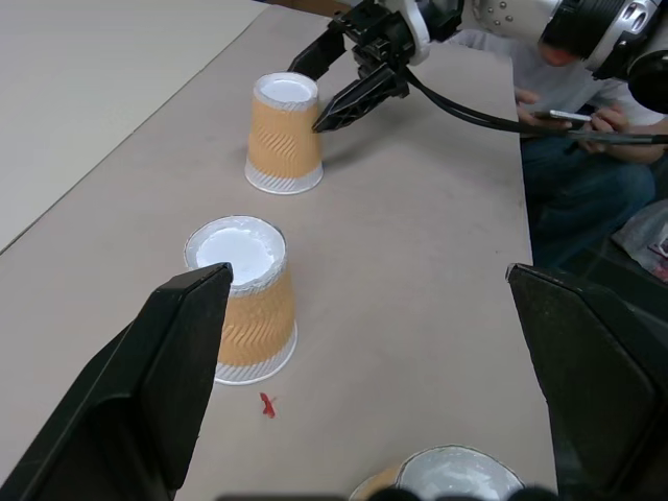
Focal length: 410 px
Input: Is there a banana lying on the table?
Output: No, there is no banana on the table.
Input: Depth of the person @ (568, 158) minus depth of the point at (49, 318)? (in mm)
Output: 745
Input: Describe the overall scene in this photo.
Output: Several upside-down paper cups with brown bands and white rims stand on a pale table, with a small red scrap near one of them. A robot arm with a black gripper reaches toward the farthest cup, while dark gripper jaws frame the near view. In the background, someone in jeans sits holding a phone.
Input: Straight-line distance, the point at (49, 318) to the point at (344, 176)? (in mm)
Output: 257
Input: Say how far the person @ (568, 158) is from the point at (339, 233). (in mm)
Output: 902
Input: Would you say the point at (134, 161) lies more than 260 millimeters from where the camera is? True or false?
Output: true
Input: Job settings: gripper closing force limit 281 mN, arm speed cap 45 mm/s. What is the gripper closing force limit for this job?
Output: 281 mN
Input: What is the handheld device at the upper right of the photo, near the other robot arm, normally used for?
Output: Making calls and using apps
